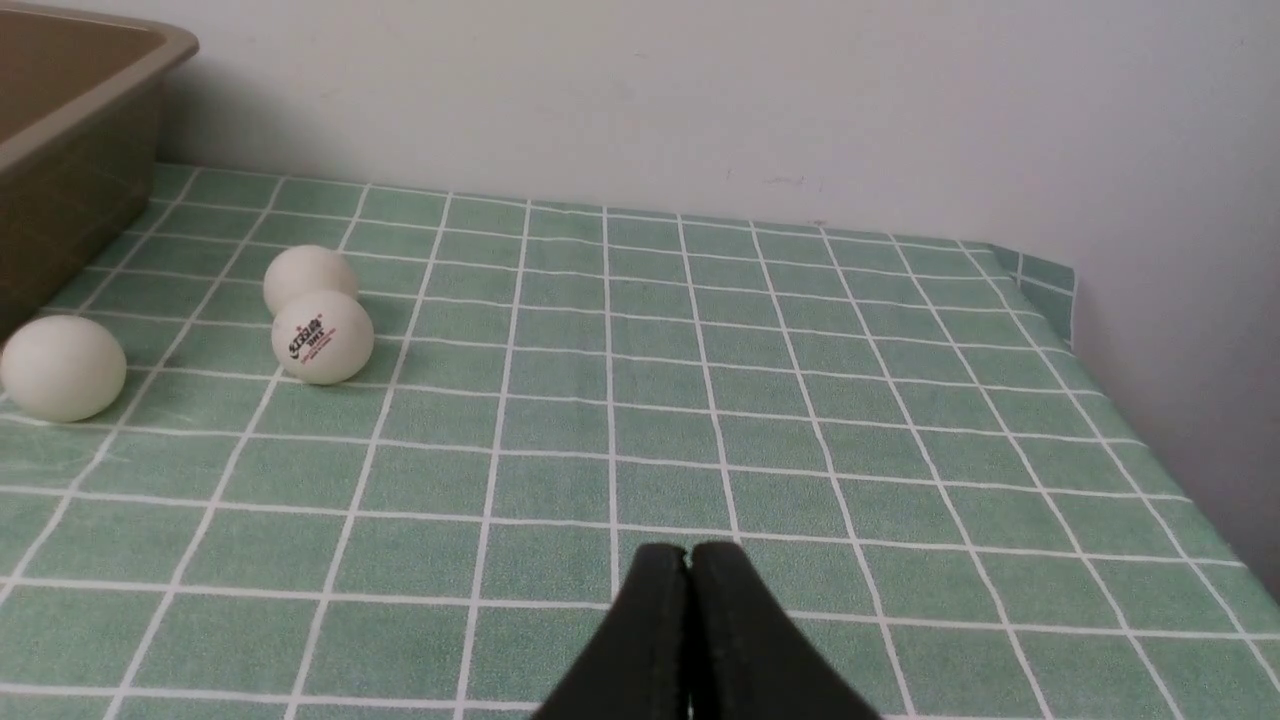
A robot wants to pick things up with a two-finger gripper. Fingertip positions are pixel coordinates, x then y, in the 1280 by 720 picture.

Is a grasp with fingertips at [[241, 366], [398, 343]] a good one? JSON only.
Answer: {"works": true}

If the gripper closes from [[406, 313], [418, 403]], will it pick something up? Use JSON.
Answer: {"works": false, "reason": "misses"}

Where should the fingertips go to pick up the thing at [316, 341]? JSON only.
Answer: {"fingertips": [[259, 373], [387, 348]]}

